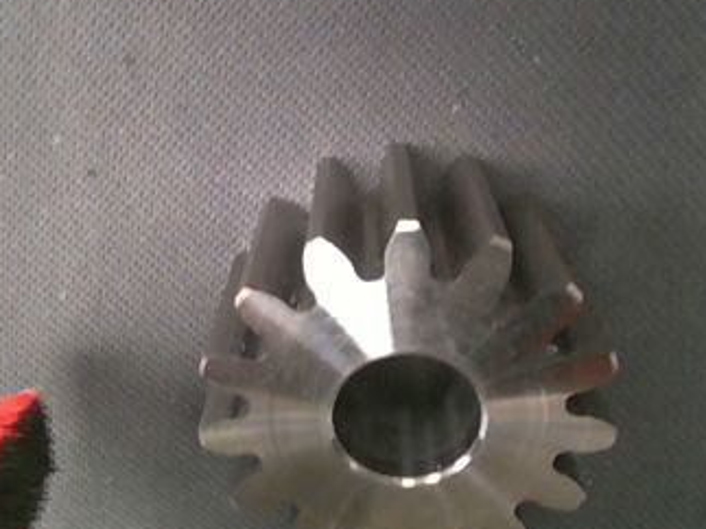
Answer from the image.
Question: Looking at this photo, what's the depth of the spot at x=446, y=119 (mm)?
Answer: 97 mm

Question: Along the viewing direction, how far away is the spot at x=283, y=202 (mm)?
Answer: 102 mm

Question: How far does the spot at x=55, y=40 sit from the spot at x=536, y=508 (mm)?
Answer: 88 mm

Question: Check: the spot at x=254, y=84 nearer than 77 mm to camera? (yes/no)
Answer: no

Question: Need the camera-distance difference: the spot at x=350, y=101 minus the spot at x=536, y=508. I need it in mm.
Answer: -22 mm

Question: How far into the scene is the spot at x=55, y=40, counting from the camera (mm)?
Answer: 95 mm

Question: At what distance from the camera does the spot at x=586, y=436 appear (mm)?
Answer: 88 mm

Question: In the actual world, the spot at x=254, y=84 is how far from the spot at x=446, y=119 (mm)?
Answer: 23 mm

